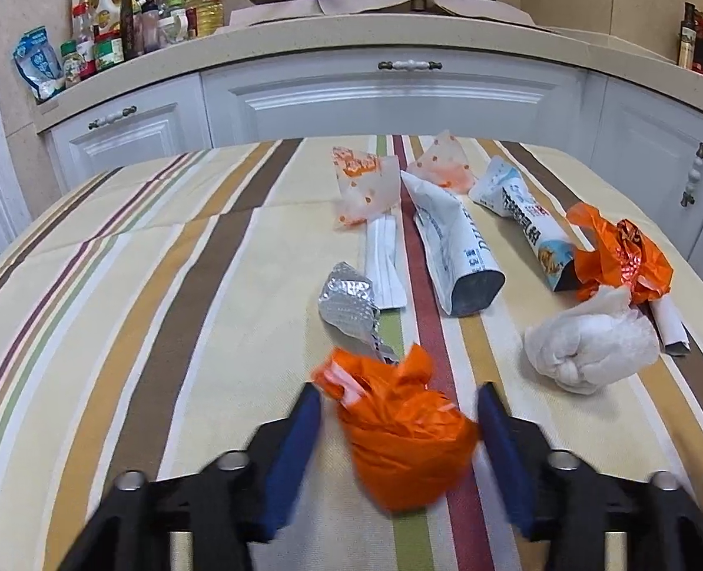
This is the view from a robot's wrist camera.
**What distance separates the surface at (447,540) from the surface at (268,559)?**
6.2 centimeters.

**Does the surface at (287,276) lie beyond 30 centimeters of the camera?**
Nope.

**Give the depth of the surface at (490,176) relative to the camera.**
27.0 centimeters.

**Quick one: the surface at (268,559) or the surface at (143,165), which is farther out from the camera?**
The surface at (143,165).

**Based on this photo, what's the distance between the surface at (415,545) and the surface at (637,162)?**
75.0 centimeters.

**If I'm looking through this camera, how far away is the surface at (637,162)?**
51.3 centimeters.

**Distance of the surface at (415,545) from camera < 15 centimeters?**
Yep.

